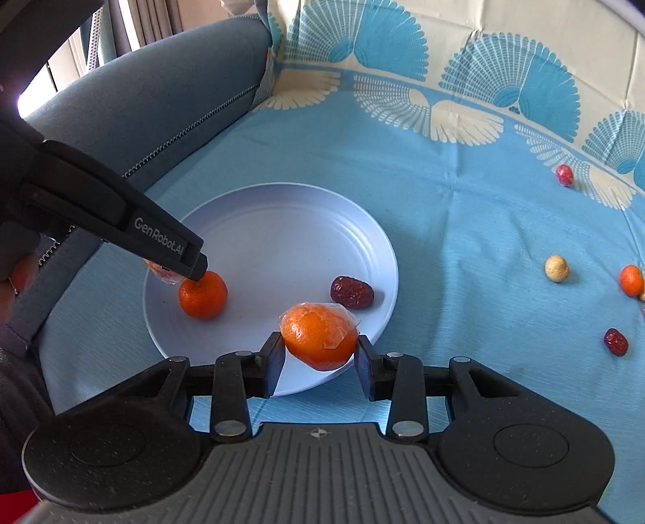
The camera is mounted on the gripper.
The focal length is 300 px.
Operator: Does the spot at pixel 365,184 appear closer to the camera than the spot at pixel 265,409 in this picture? Yes or no?
Robot: no
Operator: How far away from the viewer does the spot at pixel 398,330 sit (mm)?
Robot: 214 millimetres
Operator: How far away does the spot at pixel 236,131 sit from the point where this was shot (mm)?
Robot: 393 millimetres
Operator: Estimate how far from the lens the spot at pixel 109,117 is. Use mm.
Robot: 245 millimetres
Operator: Can you see whether the spot at pixel 510,190 or the spot at pixel 481,106 is farther from the camera?
Robot: the spot at pixel 481,106
